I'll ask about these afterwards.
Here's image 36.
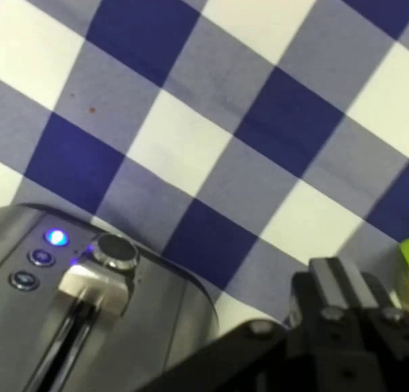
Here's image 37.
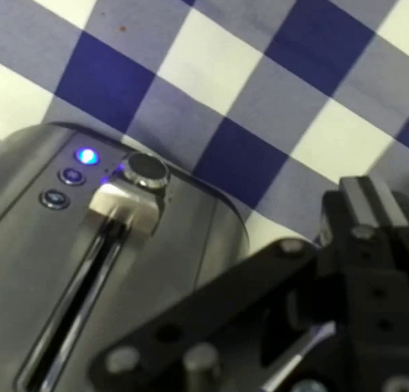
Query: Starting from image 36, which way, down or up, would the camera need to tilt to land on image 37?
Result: down
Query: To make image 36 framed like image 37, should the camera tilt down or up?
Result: down
